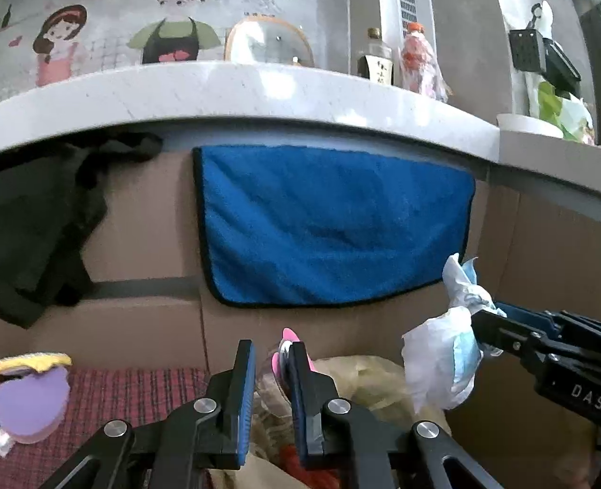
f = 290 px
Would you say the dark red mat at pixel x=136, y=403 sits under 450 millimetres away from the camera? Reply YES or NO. YES
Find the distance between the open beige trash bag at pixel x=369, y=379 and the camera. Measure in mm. 320 millimetres
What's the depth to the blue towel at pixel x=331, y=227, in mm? 306 millimetres
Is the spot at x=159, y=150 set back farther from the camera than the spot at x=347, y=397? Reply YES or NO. NO
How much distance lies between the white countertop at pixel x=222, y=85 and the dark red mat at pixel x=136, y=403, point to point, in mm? 334 millimetres
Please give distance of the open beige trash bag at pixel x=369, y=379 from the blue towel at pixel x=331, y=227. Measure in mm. 187 millimetres
